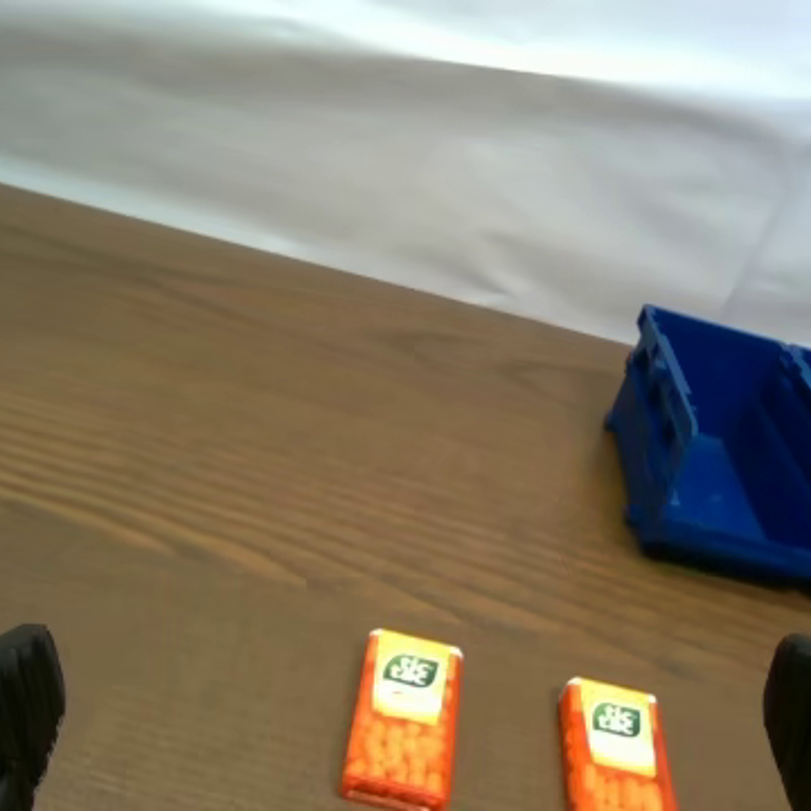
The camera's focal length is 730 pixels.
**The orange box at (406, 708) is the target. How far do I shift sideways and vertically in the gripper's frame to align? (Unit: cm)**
0.5 cm to the left, 14.7 cm down

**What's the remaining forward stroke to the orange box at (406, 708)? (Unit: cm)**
12.2 cm

